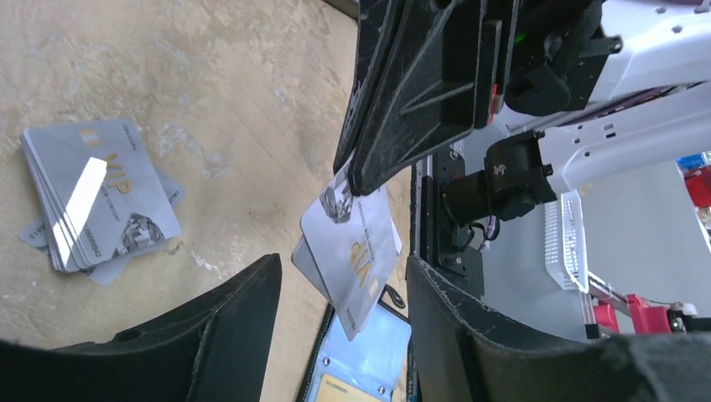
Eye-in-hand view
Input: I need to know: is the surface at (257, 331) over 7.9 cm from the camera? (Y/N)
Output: Y.
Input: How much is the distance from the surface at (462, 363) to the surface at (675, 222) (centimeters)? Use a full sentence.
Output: The distance of the surface at (462, 363) from the surface at (675, 222) is about 273.0 cm.
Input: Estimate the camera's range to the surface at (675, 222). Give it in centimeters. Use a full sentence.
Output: From where the picture was taken, the surface at (675, 222) is about 209.4 cm away.
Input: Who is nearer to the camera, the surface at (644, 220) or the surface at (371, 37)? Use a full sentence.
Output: In this photo, of the surface at (644, 220) and the surface at (371, 37), the one closer to the camera is the surface at (371, 37).
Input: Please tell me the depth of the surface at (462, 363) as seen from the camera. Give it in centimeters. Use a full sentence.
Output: Judging by eye, the surface at (462, 363) is 6.8 cm from the camera.
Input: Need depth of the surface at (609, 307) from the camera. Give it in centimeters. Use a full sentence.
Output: The range from the camera to the surface at (609, 307) is 82.2 cm.
